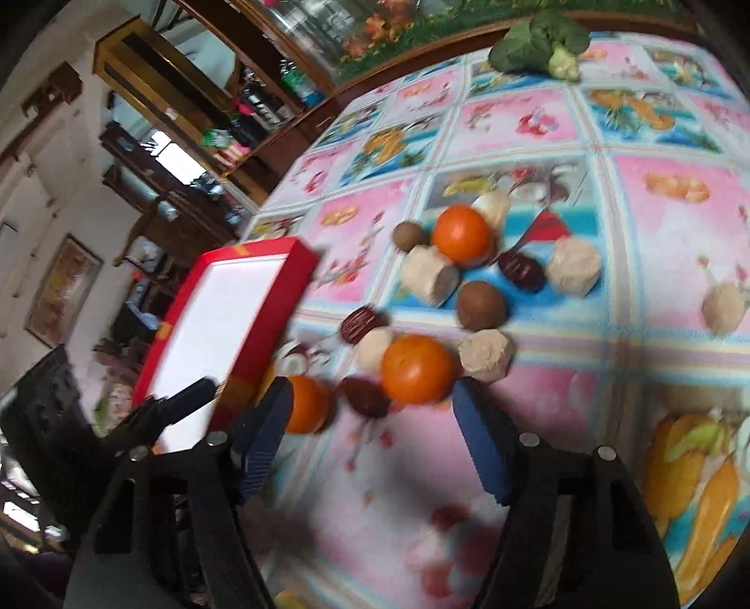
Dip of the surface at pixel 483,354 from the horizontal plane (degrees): 6 deg
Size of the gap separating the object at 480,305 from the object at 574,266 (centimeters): 2.3 centimetres
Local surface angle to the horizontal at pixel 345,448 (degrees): 0 deg
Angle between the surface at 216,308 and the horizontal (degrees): 3 deg
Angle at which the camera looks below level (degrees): 43 deg
